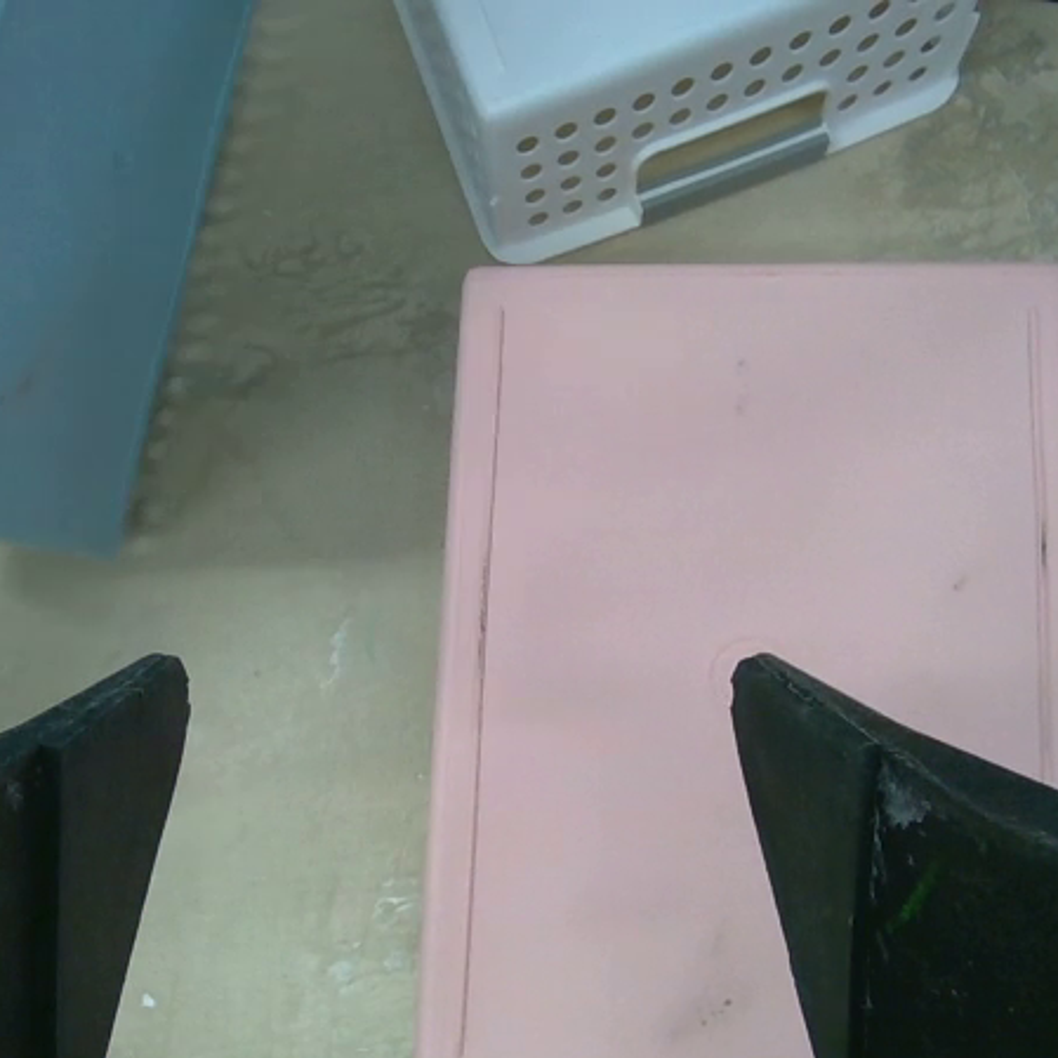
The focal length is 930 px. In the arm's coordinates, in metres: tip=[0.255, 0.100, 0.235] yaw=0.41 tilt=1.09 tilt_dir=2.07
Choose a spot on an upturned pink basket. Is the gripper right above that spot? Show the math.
Upturned pink basket: at (757, 590)
Going straight down, the gripper lands at: (537, 715)
Offset right in the image ≈ 0.067 m
Offset up in the image ≈ 0.037 m
Image right, in the arm's axes = (cos(yaw), sin(yaw)) = (cos(0.41), sin(0.41)) = (0.917, 0.399)
Image up, in the arm's axes = (-sin(yaw), cos(yaw)) = (-0.399, 0.917)
Move = offset right × image right + offset up × image up = 0.067 × (0.917, 0.399) + 0.037 × (-0.399, 0.917) = (0.047, 0.061) m
Target = tip + move = (0.255, 0.100) + (0.047, 0.061) = (0.302, 0.161) m
Length of the move = √(0.047² + 0.061²) = 0.077 m
Lined up (within 0.02 m)? 0.077 ≥ 0.02, so no
